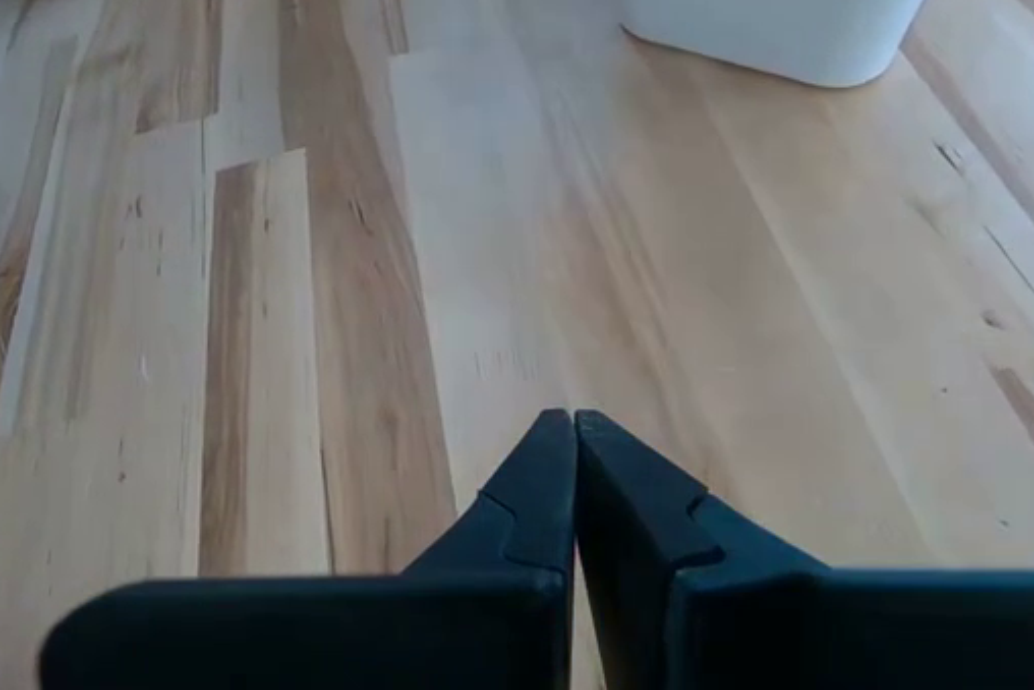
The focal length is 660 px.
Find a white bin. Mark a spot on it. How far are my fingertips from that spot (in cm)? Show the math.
Where the fingertips would meet: at (583, 436), depth: about 10.9 cm
White bin: at (813, 25), depth: about 26.6 cm
Forward = object depth - fingertip depth = 26.6 - 10.9 = 15.7 cm
Right of the fingertips: about 10.9 cm
Down from the fingertips: about -14.0 cm
Straight-line distance = sqrt(forward^2 + right^2 + down^2) = sqrt(15.7^2 + 10.9^2 + (-14.0)^2) = 23.7 cm
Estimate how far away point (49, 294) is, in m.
0.28
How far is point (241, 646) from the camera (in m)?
0.04
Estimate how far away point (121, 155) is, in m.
0.32
